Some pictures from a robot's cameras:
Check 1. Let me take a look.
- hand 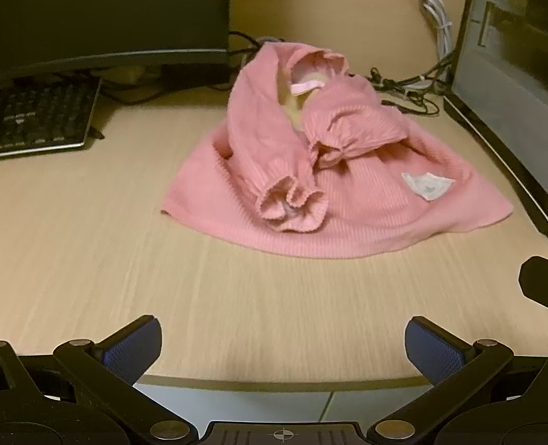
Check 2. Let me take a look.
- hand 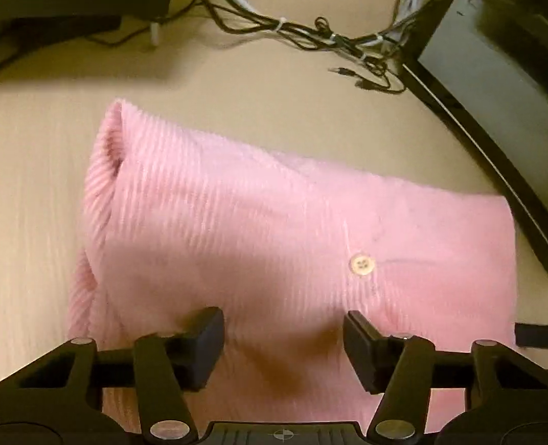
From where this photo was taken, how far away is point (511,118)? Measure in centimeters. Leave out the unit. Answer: 37.7
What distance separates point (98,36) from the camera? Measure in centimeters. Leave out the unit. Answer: 34.4
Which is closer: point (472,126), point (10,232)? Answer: point (10,232)
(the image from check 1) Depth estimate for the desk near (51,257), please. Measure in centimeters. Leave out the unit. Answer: 31.2
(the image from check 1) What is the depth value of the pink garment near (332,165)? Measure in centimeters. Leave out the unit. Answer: 40.0
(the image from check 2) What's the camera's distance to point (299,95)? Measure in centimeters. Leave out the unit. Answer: 38.7
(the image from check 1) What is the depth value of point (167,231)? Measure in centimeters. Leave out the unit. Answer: 34.9
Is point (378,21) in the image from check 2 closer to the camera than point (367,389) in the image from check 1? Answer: No.
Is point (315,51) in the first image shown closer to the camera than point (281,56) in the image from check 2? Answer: No.
